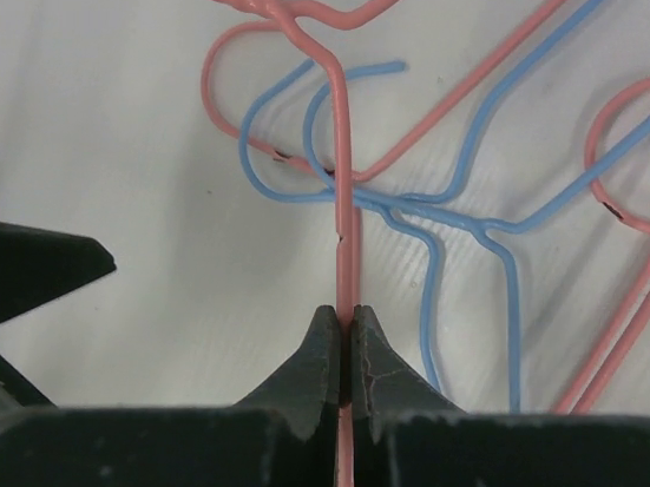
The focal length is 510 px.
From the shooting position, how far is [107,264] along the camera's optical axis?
0.177 meters

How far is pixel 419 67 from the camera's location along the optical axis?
0.703 feet

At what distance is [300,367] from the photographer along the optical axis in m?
0.096

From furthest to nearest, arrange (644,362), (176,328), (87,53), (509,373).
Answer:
1. (87,53)
2. (176,328)
3. (509,373)
4. (644,362)

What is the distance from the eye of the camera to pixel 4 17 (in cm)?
33.5

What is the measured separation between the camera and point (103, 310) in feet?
0.999

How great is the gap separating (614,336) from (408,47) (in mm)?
142

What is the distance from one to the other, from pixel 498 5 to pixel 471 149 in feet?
0.188

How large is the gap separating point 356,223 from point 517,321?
80 millimetres

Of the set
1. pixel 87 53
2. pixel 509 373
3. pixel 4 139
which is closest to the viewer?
pixel 509 373

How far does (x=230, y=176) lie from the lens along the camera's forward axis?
26.0cm

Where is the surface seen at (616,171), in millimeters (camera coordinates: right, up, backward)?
(107, 26, -182)

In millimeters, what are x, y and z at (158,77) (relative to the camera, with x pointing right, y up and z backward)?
(-88, 89, -279)

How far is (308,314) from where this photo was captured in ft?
0.795

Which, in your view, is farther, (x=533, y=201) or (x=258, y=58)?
(x=258, y=58)

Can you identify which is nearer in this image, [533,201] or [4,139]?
[533,201]

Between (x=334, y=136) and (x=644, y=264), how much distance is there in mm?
135

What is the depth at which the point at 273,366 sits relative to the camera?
0.252m

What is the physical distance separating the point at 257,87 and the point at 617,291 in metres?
0.182

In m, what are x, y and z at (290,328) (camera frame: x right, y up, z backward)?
(-0.016, -0.041, -0.247)

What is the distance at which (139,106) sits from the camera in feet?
0.938

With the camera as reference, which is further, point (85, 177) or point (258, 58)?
point (85, 177)

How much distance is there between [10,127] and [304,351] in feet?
1.047
